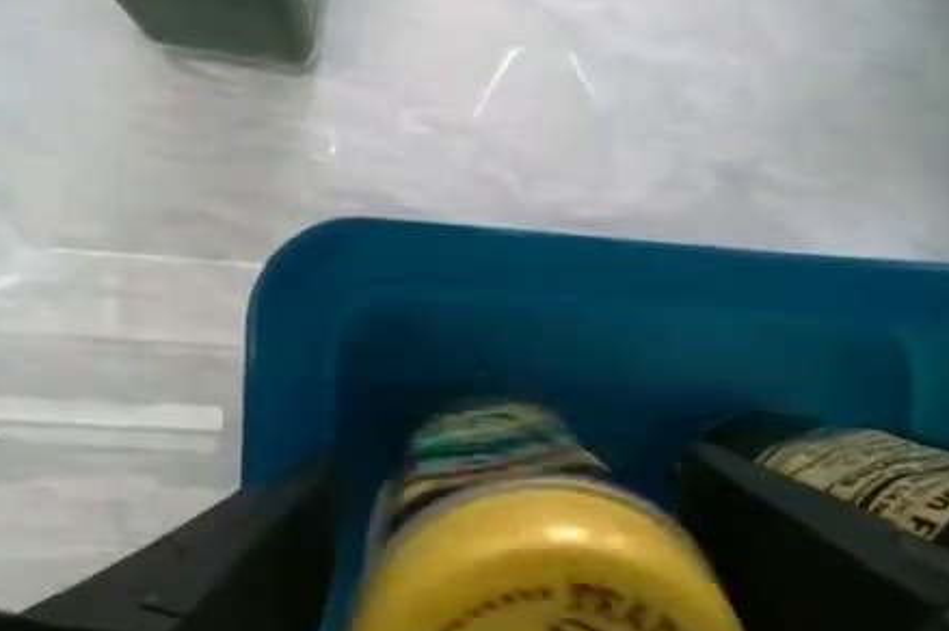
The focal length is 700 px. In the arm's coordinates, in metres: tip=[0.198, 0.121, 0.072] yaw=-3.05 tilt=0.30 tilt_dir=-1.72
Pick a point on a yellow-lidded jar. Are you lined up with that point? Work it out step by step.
Yellow-lidded jar: at (543, 610)
Going straight down, the gripper lands at: (519, 472)
Offset right in the picture ≈ -0.005 m (measured in the arm's xy plane; from this camera angle, the point appears right of the landing spot)
Offset up in the picture ≈ -0.004 m
Picture right, in the arm's axes = (cos(yaw), sin(yaw)) = (cos(-3.05), sin(-3.05)) = (-0.996, -0.091)
Picture up, in the arm's axes = (-sin(yaw), cos(yaw)) = (0.091, -0.996)
Move = offset right × picture right + offset up × picture up = -0.005 × (-0.996, -0.091) + (-0.004) × (0.091, -0.996) = (0.005, 0.004) m
Target = tip + move = (0.198, 0.121) + (0.005, 0.004) = (0.203, 0.125) m
Length of the move = √(0.005² + 0.004²) = 0.006 m
Lined up (within 0.02 m)? 0.006 < 0.02, so yes
